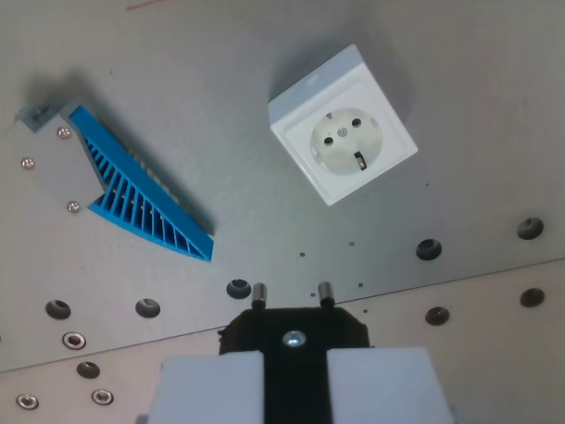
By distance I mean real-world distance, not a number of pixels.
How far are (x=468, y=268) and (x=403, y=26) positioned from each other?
6.85 inches

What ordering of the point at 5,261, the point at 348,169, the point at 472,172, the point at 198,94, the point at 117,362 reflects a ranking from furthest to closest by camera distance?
the point at 117,362 → the point at 5,261 → the point at 472,172 → the point at 198,94 → the point at 348,169

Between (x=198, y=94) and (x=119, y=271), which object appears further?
(x=119, y=271)

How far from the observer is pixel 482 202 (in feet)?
1.240

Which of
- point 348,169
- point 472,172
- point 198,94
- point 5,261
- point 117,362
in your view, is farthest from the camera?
point 117,362

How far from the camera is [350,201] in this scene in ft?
1.237

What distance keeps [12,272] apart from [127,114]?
0.151 metres

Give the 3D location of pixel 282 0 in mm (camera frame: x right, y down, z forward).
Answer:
(0, -118, 321)

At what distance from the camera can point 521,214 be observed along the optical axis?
38.2 centimetres

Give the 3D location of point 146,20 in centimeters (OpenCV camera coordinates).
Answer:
(-7.7, -10.8, 32.6)

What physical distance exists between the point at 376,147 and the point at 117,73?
0.159m

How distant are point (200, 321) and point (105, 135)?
0.513 feet

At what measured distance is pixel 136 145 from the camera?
0.361 metres

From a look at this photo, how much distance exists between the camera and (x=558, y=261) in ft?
1.312

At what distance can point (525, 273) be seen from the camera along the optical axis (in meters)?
0.404

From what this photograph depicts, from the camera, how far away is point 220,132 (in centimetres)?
35.6

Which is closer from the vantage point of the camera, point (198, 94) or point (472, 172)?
point (198, 94)

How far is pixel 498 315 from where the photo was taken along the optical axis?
16.61 inches

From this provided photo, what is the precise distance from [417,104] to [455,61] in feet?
0.104

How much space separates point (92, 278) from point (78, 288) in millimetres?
14

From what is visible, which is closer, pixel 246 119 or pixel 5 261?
pixel 246 119

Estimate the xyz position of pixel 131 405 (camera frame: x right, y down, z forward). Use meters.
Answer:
(-0.124, 0.159, 0.466)

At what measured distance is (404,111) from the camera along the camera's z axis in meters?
0.350
